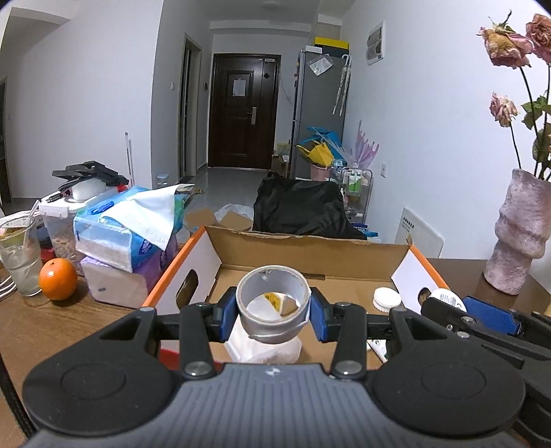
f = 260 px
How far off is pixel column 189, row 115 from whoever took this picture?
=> 3.39 m
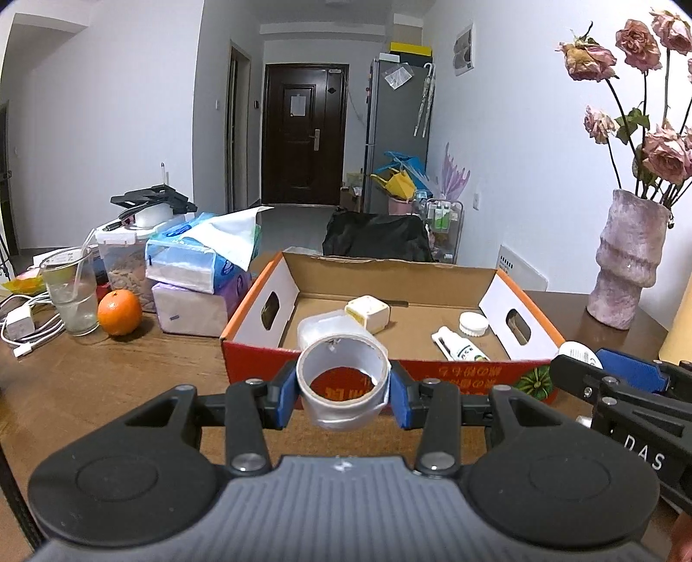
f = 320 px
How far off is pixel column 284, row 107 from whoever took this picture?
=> 3.93 m
